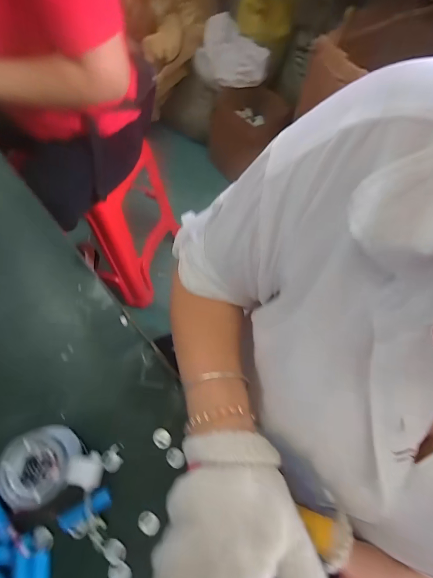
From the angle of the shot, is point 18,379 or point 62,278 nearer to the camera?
point 18,379

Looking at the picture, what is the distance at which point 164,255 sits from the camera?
1.239m

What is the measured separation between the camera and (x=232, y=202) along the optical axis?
0.246 m

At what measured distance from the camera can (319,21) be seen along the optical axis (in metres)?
1.232

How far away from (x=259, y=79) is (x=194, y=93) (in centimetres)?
39.3

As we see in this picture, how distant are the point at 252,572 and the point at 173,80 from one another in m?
1.749

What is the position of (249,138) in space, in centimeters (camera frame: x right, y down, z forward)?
(14.2, -64.0, 124.8)

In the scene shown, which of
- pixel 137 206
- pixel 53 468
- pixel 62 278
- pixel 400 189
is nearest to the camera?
pixel 400 189

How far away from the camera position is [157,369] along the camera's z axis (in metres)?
0.355

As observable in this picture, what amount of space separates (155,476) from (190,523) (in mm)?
139

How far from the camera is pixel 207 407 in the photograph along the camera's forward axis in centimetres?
24.4

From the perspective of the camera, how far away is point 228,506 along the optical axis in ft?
0.619

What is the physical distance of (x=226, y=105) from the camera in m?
1.295

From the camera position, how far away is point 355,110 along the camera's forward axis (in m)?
0.156

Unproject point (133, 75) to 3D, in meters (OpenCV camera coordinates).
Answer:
(-0.183, -0.469, 0.647)

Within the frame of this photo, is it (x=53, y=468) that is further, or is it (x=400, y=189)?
(x=53, y=468)

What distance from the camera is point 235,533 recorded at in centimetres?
17.8

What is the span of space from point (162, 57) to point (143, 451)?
61.82 inches

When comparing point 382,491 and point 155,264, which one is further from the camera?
point 155,264

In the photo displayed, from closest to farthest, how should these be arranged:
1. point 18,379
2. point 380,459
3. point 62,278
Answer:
point 380,459, point 18,379, point 62,278

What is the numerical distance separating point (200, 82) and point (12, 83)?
1.180 meters

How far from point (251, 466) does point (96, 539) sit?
7.57 inches

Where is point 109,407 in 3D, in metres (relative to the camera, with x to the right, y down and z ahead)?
(-0.125, 0.138, 0.342)
